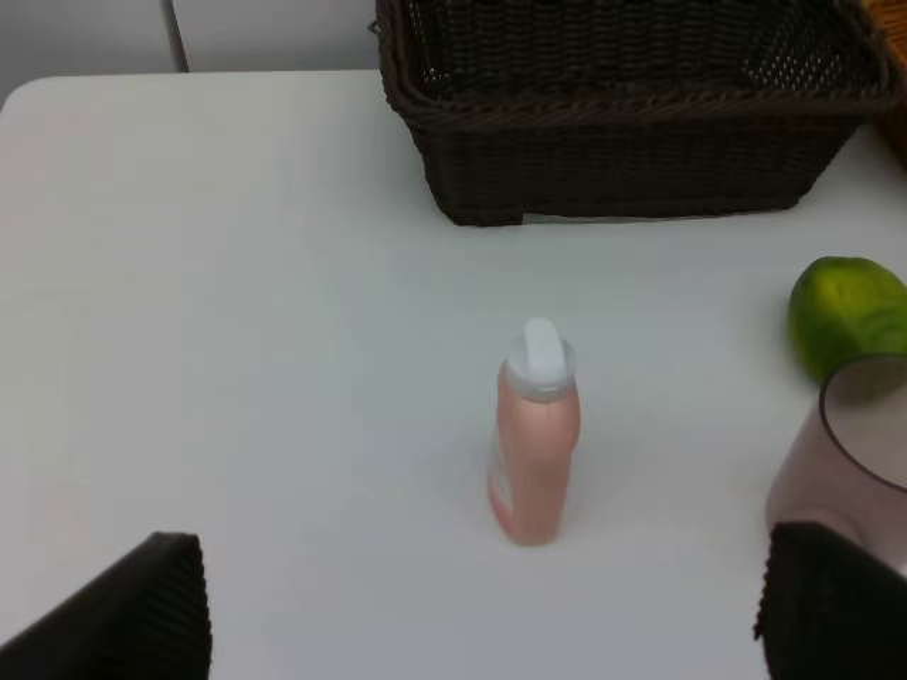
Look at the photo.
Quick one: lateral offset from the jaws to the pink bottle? Right by 2.8 cm
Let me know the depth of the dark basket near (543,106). 45.1 cm
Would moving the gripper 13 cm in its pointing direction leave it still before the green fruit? Yes
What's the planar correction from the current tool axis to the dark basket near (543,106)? Right by 4.2 cm / up by 1.4 cm
